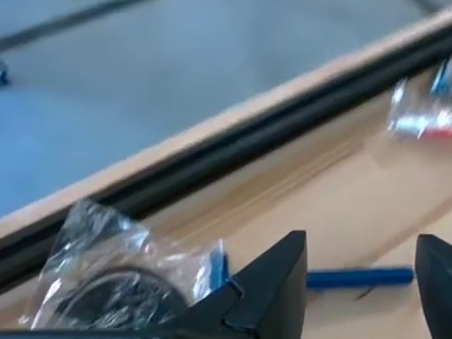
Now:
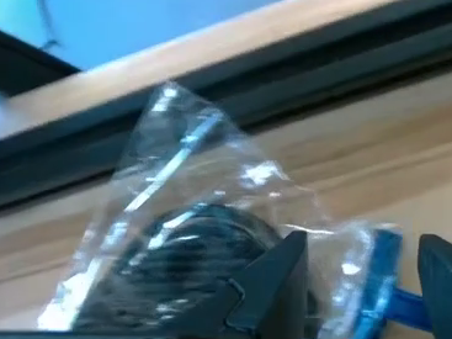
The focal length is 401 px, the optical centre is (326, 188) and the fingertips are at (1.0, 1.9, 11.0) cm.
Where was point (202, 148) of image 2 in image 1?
[103, 233]
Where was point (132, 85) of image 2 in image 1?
[44, 213]
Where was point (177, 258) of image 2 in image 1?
[98, 305]
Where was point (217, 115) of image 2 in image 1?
[112, 211]
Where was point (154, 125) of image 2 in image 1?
[73, 225]
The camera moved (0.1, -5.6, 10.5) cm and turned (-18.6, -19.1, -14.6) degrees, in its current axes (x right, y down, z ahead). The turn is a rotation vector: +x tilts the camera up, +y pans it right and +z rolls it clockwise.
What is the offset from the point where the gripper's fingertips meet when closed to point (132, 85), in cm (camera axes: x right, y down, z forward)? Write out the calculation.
Match in image 1: (44, 213)
Lens distortion: small
Without the rotation = (44, 213) rotated by (18.6, 19.1, 14.6) degrees = (219, 37)
Shift in x = 219 - 132 = 87 px
Pixels from centre = 219 - 326 = -107 px
Depth = (focal length × move right - pixels from centre × move ahead) / shift = (401 × 0.1 - (-107) × 10.5) / 87 = (40.1 - (-1123.5)) / 87 = 1163.6 / 87 = 13.4 cm
Right of the camera = (x - centre x) × depth / focal length = (132 - 326) × 13.4 / 401 = -6.5 cm
Down from the camera = (y - centre y) × depth / focal length = (85 - 188) × 13.4 / 401 = -3.4 cm
Offset = (right, down, depth) - fingertips = (-6.5, -3.4, 13.4) - (1.0, 1.9, 11.0) = (-7.5, -5.3, 2.4) cm
Between the fingers? no
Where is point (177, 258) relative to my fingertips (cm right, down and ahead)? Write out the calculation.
Match in image 1: (98, 305)
Lens distortion: small
Without the rotation = (98, 305) rotated by (18.6, 19.1, 14.6) degrees = (251, 129)
Shift in y = 129 - 258 = -129 px
Pixels from centre = 129 - 188 = -59 px
Depth = (focal length × move down - pixels from centre × move ahead) / shift = (401 × (-5.6) - (-59) × 10.5) / (-129) = (-2245.6 - (-619.5)) / (-129) = -1626.1 / (-129) = 12.6 cm
Right of the camera = (x - centre x) × depth / focal length = (177 - 326) × 12.6 / 401 = -4.7 cm
Down from the camera = (y - centre y) × depth / focal length = (258 - 188) × 12.6 / 401 = 2.2 cm
Offset = (right, down, depth) - fingertips = (-4.7, 2.2, 12.6) - (1.0, 1.9, 11.0) = (-5.7, 0.3, 1.6) cm
Between the fingers? no
